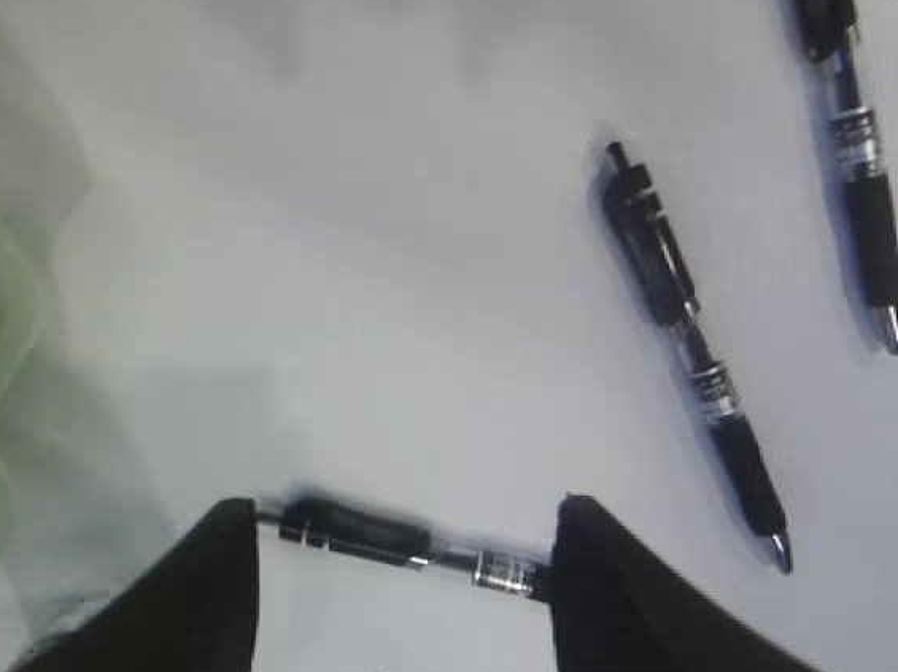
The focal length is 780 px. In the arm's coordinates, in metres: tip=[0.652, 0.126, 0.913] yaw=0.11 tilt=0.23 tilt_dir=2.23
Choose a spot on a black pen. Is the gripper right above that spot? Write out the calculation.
Black pen: at (313, 520)
Going straight down, the gripper lands at: (450, 372)
Gap right in the image ~ -0.045 m
Gap up in the image ~ -0.049 m
Image right, in the arm's axes = (cos(yaw), sin(yaw)) = (cos(0.11), sin(0.11)) = (0.994, 0.110)
Image up, in the arm's axes = (-sin(yaw), cos(yaw)) = (-0.110, 0.994)
Move = gap right * image right + gap up * image up = -0.045 * (0.994, 0.110) + (-0.049) * (-0.110, 0.994) = (-0.039, -0.054) m
Goal = tip + move = (0.652, 0.126) + (-0.039, -0.054) = (0.613, 0.072) m
Length of the move = sqrt((-0.039)**2 + (-0.054)**2) = 0.067 m
Lined up (within 0.02 m)? 0.067 >= 0.02, so no
